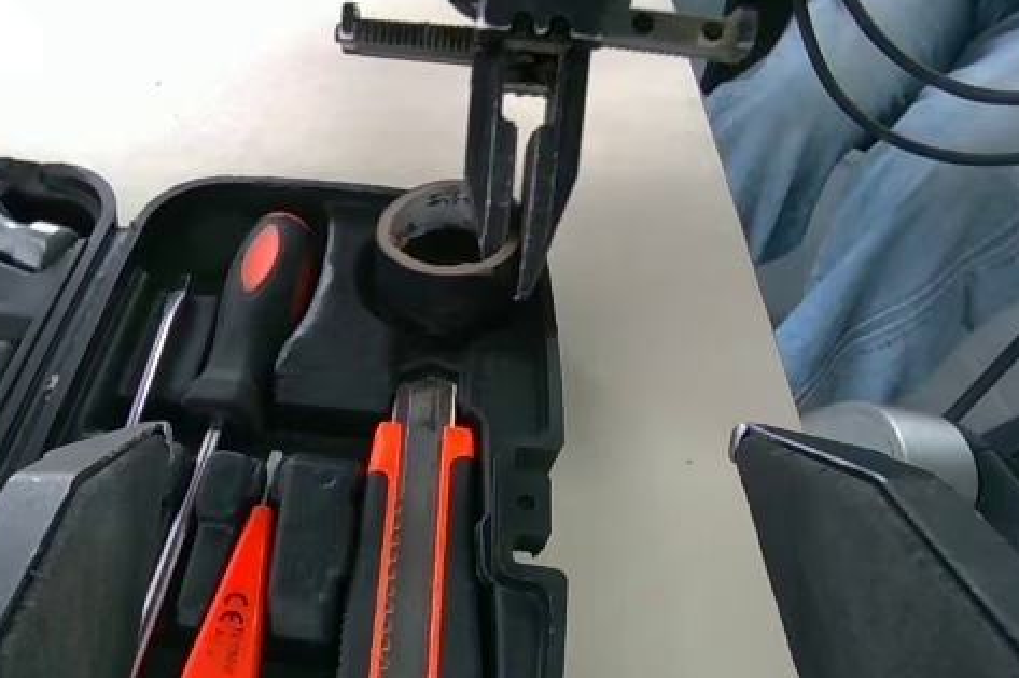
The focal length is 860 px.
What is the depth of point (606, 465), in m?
0.255
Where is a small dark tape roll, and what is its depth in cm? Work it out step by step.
Pixel: (447, 298)
Endpoints: (444, 181), (444, 336)
Span in pixels = 336 - 181 = 155 px
Real span ≈ 4.9 cm
Depth = focal length · real span / span in pixels = 860 · 4.9 / 155 = 27.2 cm
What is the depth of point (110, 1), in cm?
43.2
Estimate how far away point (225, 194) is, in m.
0.297
